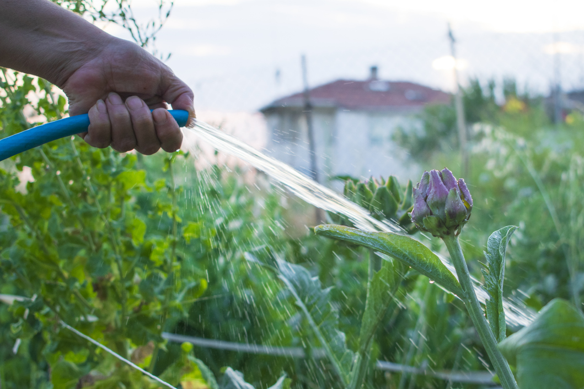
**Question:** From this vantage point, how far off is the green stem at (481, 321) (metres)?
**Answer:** 0.789 metres

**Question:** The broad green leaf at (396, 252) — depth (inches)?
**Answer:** 31.4 inches

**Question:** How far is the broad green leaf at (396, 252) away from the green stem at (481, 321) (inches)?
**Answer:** 5.2 inches

